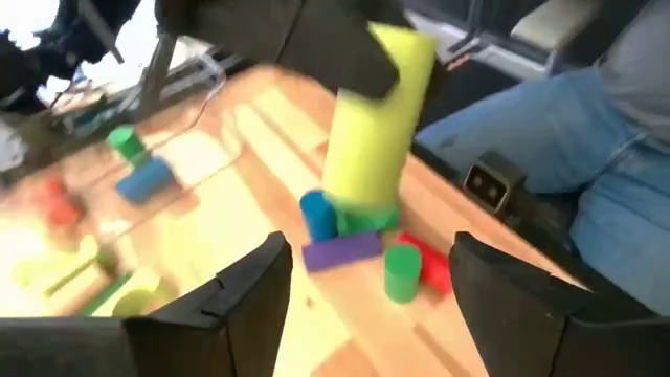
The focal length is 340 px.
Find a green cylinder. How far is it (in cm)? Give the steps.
Location: (403, 256)
Endpoints: (385, 273), (419, 273)
Size in pixels = 419 - 385 = 34 px
Actual size ≈ 2.5 cm
Distance = focal length * actual size / size in pixels = 340 * 2.5 / 34 = 25.0 cm
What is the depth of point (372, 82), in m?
0.101
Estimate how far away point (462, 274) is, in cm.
9.5
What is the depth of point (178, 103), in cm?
52.2
